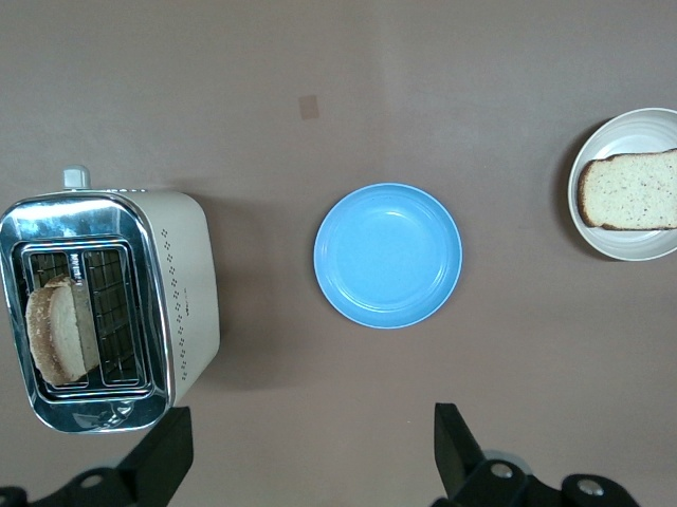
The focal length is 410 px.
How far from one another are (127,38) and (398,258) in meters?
0.461

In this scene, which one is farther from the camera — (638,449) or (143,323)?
(638,449)

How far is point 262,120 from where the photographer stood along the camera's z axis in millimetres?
548

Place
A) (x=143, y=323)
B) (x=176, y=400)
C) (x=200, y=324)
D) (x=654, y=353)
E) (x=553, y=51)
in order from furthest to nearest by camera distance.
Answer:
(x=654, y=353) → (x=553, y=51) → (x=200, y=324) → (x=176, y=400) → (x=143, y=323)

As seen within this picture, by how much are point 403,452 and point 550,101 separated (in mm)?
546

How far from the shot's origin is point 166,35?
530mm

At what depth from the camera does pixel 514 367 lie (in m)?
0.602

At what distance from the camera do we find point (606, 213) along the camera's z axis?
546mm

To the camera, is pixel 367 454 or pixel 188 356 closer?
pixel 188 356

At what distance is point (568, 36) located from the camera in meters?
0.529

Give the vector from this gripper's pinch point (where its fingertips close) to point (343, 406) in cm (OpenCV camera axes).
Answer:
(1.2, 16.0, 45.0)

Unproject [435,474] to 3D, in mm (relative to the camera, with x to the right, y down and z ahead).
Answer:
(145, 337, 632)

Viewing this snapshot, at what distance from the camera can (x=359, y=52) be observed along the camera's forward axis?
533 millimetres

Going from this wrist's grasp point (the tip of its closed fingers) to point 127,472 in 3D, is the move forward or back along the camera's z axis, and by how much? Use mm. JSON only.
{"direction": "back", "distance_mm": 52}

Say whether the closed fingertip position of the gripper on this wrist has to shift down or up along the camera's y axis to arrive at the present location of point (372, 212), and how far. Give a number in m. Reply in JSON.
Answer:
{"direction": "up", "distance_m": 0.123}

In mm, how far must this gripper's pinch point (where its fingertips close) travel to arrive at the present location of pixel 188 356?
339

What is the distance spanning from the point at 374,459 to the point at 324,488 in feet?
0.308

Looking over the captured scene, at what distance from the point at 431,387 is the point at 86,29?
68.1cm

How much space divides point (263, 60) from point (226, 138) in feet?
0.370

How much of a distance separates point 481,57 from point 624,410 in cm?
55.5

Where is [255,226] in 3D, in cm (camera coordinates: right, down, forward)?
(-12.0, -4.4, 57.1)

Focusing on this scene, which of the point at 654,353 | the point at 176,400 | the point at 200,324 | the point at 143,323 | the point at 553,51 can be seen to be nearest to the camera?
the point at 143,323

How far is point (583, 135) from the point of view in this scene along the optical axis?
54.9 cm

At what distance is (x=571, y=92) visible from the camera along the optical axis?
1.771 ft

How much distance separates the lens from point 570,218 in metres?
0.567

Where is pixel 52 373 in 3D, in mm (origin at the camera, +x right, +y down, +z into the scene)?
(-267, 106, 374)

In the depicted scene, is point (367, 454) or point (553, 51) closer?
point (553, 51)
